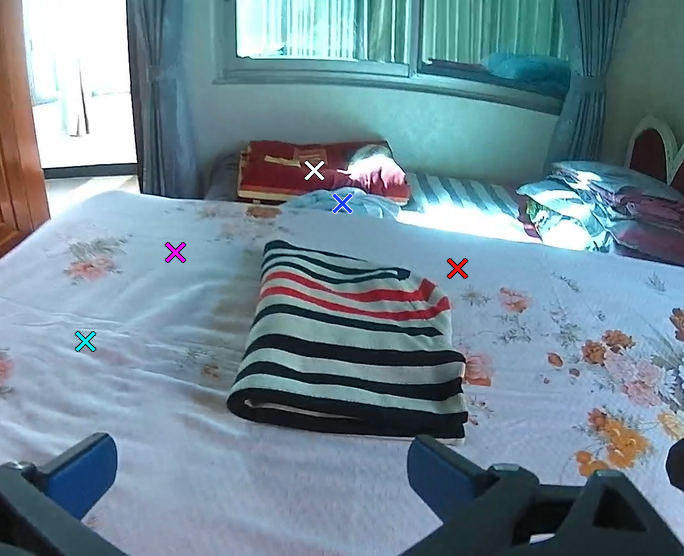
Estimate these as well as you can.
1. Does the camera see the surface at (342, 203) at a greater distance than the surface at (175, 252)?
Yes
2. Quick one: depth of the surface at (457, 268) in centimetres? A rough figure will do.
73
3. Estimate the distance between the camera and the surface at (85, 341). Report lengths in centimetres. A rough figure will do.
47
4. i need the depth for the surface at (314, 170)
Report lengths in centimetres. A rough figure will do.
176
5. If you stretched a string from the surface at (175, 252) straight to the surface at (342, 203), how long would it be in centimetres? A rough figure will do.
54
